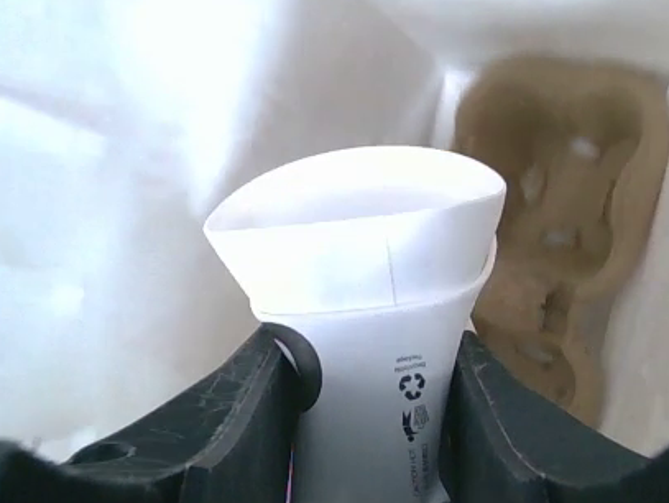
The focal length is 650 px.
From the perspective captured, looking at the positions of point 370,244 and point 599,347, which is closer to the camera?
point 370,244

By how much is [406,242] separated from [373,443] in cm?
3.7

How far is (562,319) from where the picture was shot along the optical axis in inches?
10.85

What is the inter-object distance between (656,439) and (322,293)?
14.0 centimetres

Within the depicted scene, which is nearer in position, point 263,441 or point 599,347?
point 263,441

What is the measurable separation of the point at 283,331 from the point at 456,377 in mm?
33

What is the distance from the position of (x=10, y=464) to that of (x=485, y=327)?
0.888 feet

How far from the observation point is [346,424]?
11.6 cm

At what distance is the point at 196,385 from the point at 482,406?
4.5cm

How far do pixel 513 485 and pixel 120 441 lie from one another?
48mm

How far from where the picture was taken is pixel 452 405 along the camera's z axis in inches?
4.77

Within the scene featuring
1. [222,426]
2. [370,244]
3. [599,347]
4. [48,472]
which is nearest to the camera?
[48,472]

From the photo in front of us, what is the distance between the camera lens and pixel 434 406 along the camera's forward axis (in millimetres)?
117

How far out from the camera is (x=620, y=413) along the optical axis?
0.778ft

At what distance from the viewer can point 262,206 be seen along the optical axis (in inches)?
5.69

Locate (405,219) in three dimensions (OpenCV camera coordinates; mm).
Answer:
(13, -6, 113)

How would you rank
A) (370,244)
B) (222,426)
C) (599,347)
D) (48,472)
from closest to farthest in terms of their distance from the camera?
(48,472)
(222,426)
(370,244)
(599,347)

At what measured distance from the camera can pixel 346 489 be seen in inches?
4.60

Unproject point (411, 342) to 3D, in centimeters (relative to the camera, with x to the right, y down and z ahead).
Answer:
(1.4, 1.6, 11.5)

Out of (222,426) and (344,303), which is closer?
(222,426)

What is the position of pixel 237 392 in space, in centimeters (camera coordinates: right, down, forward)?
(-1.5, 2.2, 10.1)

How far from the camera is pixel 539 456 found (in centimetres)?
7.2

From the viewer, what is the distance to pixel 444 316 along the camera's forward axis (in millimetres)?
117
